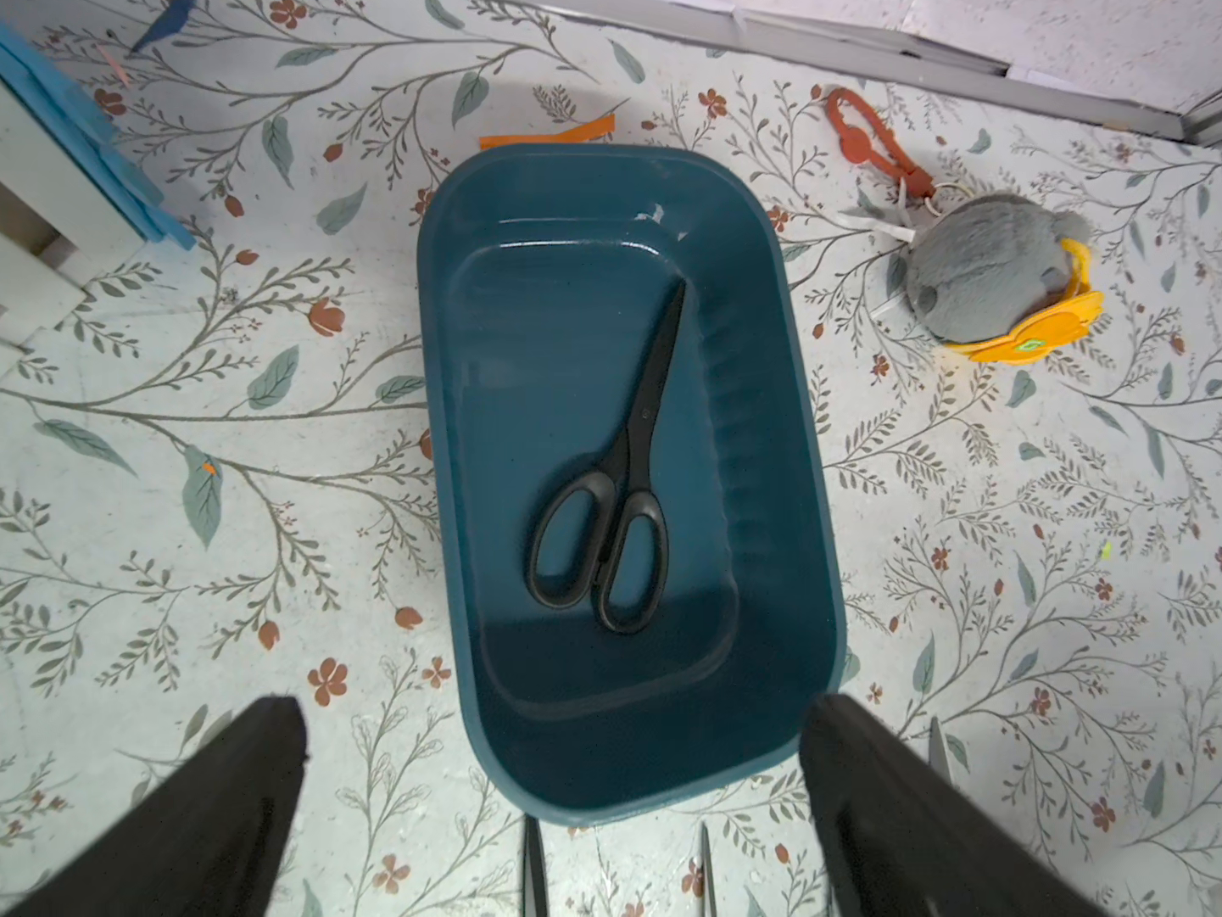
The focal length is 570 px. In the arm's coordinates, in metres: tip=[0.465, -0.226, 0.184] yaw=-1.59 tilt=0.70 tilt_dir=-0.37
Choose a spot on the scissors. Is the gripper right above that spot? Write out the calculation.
Scissors: at (616, 480)
Going straight down, the gripper lands at: (464, 591)
Gap right in the picture ≈ 0.074 m
Gap up in the picture ≈ 0.048 m
Picture right, in the arm's axes = (cos(yaw), sin(yaw)) = (cos(-1.59), sin(-1.59)) = (-0.019, -1.000)
Picture up, in the arm's axes = (-sin(yaw), cos(yaw)) = (1.000, -0.019)
Move = gap right × picture right + gap up × picture up = 0.074 × (-0.019, -1.000) + 0.048 × (1.000, -0.019) = (0.047, -0.075) m
Goal = tip + move = (0.465, -0.226) + (0.047, -0.075) = (0.512, -0.301) m
Length of the move = √(0.047² + (-0.075)²) = 0.089 m
Lined up (within 0.02 m)? 0.089 ≥ 0.02, so no
